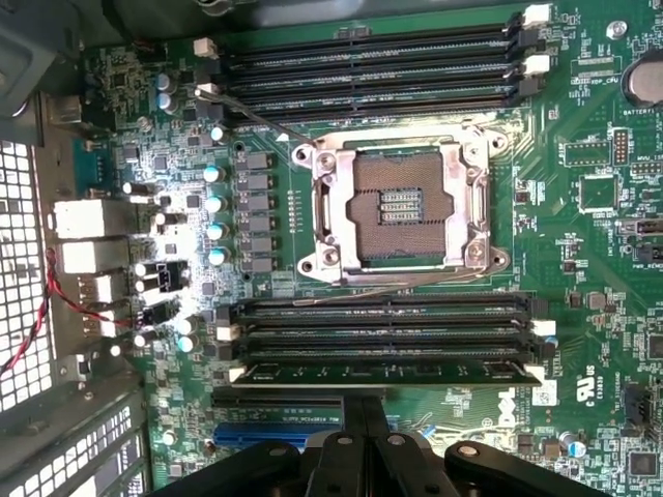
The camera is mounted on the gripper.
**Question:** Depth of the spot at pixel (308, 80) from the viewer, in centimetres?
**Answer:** 20.0

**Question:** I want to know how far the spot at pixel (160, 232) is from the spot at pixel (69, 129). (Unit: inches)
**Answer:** 2.6

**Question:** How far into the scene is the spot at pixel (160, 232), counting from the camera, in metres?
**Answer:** 0.216

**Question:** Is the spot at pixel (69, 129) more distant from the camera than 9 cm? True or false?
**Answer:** True

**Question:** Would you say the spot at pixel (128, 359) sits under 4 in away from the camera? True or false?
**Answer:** False

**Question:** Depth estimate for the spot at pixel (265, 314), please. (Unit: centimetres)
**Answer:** 21.3

